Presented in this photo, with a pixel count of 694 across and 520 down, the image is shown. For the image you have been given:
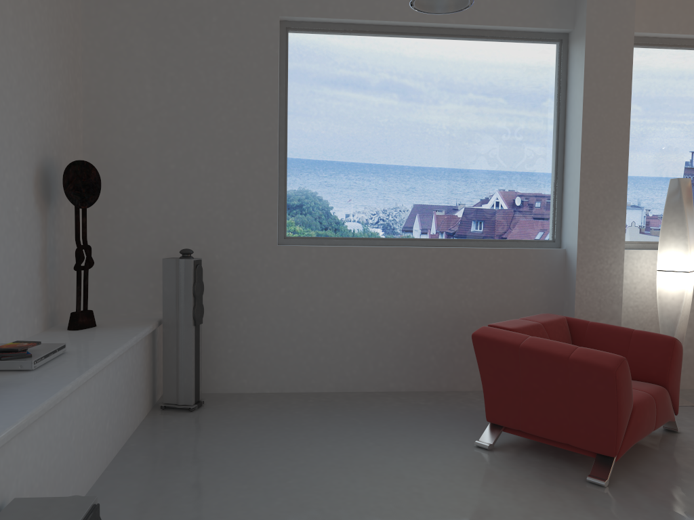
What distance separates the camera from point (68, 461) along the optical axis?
9.15 feet

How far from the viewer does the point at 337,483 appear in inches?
126

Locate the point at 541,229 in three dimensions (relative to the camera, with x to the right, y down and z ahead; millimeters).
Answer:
(1659, -263, 5134)

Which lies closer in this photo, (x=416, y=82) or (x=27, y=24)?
(x=27, y=24)

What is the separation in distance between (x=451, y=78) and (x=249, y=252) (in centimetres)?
220

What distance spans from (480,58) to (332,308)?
94.9 inches

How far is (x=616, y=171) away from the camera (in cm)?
482

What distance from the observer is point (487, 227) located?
16.7 feet

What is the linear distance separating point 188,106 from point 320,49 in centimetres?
116

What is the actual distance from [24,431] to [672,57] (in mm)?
5469

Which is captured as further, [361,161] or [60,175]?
[361,161]

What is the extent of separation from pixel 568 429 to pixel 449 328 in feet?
5.39

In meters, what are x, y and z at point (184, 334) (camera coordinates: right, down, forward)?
(-1.18, 0.54, 4.36)

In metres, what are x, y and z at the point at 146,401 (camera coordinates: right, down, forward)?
(-1.43, 1.01, 4.28)

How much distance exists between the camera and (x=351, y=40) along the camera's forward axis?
16.1 feet

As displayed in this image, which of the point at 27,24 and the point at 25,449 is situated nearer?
the point at 25,449

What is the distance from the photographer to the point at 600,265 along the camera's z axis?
15.9 ft

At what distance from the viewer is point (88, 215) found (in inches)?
184

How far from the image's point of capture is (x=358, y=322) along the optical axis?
492 centimetres

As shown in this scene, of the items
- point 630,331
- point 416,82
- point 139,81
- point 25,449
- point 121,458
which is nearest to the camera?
point 25,449

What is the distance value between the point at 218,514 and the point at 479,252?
3.00 meters

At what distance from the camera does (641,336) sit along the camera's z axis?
4026 mm

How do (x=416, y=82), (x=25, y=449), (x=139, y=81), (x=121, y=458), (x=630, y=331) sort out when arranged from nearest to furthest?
(x=25, y=449)
(x=121, y=458)
(x=630, y=331)
(x=139, y=81)
(x=416, y=82)
